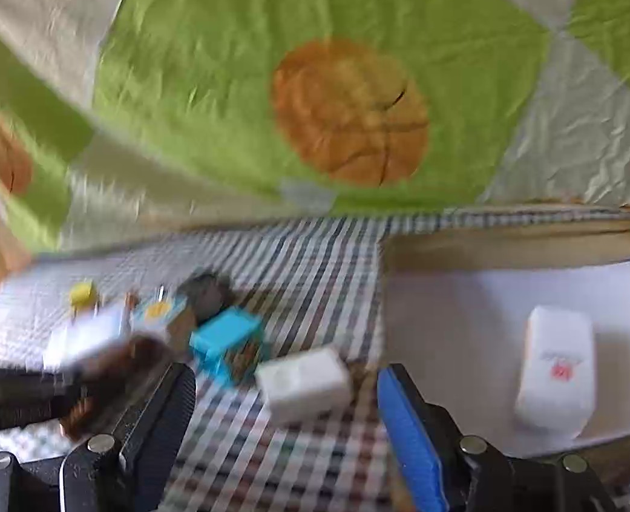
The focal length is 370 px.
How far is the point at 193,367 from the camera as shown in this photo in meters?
0.241

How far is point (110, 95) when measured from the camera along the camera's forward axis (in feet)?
1.196

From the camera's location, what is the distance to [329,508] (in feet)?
0.460

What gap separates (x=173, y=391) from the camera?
0.094 metres

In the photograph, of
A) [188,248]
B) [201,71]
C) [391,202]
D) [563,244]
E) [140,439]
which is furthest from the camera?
[188,248]

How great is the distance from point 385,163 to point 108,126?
339 mm

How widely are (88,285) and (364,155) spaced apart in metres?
0.307

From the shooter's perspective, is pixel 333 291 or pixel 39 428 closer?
pixel 39 428

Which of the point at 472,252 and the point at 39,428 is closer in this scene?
the point at 39,428

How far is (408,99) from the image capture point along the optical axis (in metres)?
0.335

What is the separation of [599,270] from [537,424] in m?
0.191

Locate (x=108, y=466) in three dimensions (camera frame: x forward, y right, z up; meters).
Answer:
(0.062, -0.044, -0.045)

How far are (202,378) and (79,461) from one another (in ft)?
0.581

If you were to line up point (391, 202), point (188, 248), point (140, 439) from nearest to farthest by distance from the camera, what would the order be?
point (140, 439) → point (391, 202) → point (188, 248)

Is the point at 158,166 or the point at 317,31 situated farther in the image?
the point at 158,166

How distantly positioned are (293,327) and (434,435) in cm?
20.1

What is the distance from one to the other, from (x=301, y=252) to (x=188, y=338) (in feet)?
0.506

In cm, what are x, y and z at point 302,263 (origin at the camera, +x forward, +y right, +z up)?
(36.0, -1.2, -0.7)

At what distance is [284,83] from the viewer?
13.43 inches

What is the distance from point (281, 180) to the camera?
406 mm

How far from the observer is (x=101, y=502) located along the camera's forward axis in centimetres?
5.0

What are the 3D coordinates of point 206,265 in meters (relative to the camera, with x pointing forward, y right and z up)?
(0.388, -0.117, -0.010)

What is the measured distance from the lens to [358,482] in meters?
0.151
